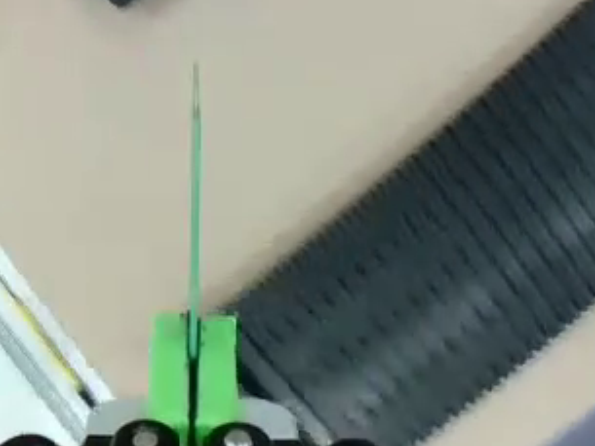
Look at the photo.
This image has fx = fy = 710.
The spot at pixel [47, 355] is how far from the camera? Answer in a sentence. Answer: It's roughly 67.8 cm from the lens.
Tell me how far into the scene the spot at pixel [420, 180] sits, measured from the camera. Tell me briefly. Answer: Approximately 49.3 cm.
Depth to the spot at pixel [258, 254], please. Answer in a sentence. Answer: I'd estimate 52.3 cm.
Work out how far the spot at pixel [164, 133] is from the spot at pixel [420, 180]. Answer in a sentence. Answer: It's about 19.0 cm.
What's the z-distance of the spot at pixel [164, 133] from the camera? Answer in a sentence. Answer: I'd estimate 50.8 cm.
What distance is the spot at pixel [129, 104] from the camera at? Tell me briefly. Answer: Roughly 50.4 cm.
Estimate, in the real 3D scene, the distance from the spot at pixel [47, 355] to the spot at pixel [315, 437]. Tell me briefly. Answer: About 31.2 cm.
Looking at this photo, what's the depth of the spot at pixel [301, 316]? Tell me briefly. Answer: 50.9 cm, roughly.
